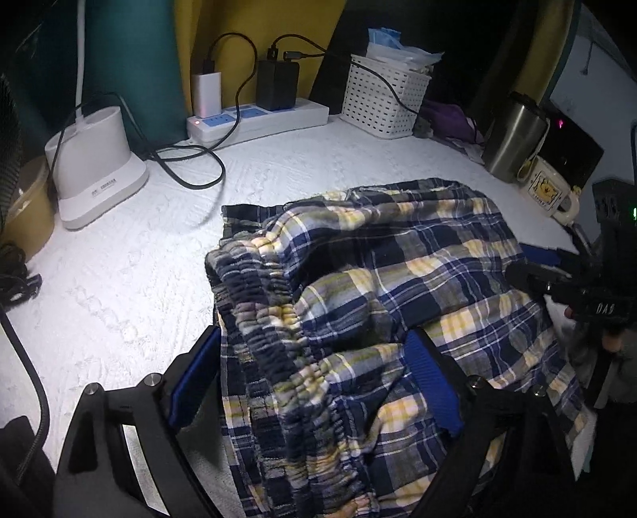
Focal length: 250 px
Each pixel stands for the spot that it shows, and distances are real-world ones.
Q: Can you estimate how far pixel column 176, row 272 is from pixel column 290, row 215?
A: Around 9 centimetres.
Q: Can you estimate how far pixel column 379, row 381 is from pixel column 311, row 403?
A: Around 3 centimetres.
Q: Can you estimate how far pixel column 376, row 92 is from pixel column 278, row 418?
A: Around 36 centimetres.
